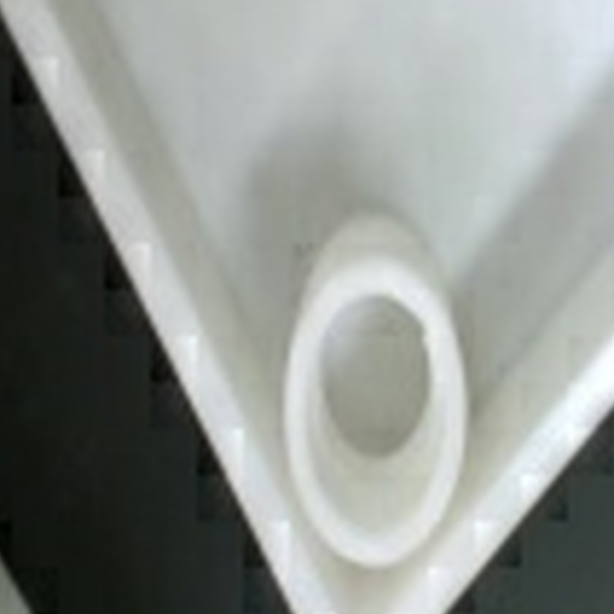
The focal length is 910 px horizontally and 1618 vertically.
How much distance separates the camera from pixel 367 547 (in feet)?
0.538

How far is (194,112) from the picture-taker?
18.5 centimetres

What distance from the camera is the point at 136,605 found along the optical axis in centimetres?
20.0

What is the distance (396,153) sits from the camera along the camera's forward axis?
0.184 m

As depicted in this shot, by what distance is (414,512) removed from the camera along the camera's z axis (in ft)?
0.539

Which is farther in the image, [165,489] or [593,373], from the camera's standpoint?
[165,489]

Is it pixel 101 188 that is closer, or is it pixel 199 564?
pixel 101 188

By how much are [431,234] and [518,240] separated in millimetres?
18

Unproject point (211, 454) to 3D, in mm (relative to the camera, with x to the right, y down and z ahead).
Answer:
(-20, 18, 195)

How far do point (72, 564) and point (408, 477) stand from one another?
2.96 inches

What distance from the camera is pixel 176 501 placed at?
197 mm

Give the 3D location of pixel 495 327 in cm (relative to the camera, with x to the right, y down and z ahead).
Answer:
(3.9, 0.2, 18.7)

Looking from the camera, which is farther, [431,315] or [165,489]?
[165,489]

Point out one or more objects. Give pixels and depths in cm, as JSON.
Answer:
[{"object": "panel corner socket", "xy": [373, 390], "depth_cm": 19.0}]

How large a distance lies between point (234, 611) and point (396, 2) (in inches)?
3.17

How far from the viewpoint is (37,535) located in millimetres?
199

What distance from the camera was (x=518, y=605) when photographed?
0.643ft
